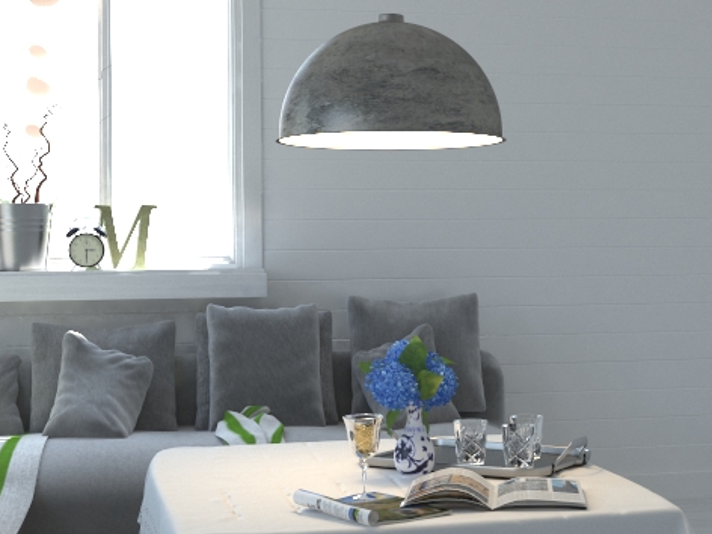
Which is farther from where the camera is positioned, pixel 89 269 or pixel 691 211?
pixel 691 211

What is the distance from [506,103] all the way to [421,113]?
3645 mm

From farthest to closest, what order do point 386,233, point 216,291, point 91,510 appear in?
point 386,233, point 216,291, point 91,510

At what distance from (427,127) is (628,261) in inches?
153

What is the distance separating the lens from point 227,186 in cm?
665

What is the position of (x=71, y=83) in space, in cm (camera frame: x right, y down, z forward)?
(-136, -88, 654)

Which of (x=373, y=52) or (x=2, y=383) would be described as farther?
(x=2, y=383)

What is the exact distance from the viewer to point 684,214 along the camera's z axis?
6.91 meters

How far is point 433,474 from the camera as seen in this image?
10.8ft

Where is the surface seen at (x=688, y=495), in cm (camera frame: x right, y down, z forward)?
(174, 120, 691)

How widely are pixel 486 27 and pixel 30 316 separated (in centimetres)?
264

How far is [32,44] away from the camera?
638cm

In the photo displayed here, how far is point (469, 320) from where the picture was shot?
631cm

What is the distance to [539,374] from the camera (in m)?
6.81

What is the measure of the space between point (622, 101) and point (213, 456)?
12.3 feet

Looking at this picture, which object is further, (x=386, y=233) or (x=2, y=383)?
(x=386, y=233)

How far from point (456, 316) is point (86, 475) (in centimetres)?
192

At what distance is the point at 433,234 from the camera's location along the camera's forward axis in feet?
22.1

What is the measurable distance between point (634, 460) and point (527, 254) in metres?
1.22

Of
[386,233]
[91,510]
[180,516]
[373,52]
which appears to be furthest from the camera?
[386,233]

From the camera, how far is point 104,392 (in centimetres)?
574

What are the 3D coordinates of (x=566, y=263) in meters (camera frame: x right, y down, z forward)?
(1.08, -0.02, 6.82)

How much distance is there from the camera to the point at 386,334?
244 inches
